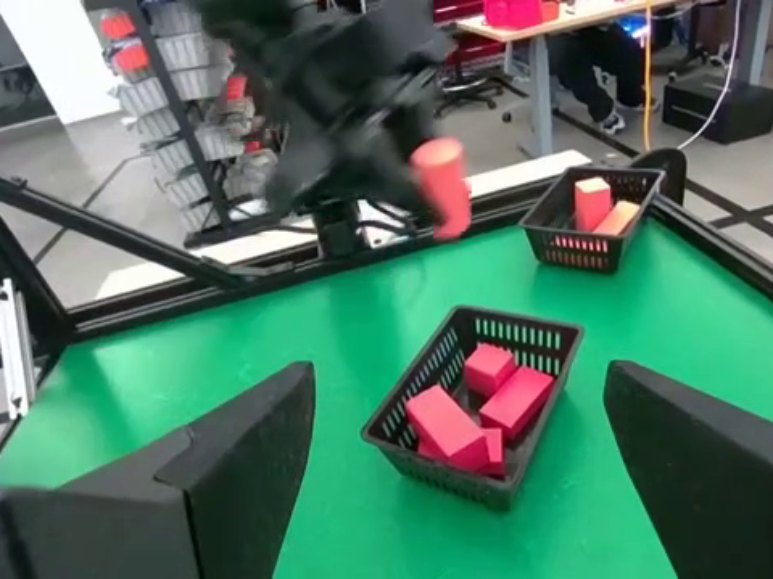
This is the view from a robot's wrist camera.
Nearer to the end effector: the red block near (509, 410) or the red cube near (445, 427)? The red cube.
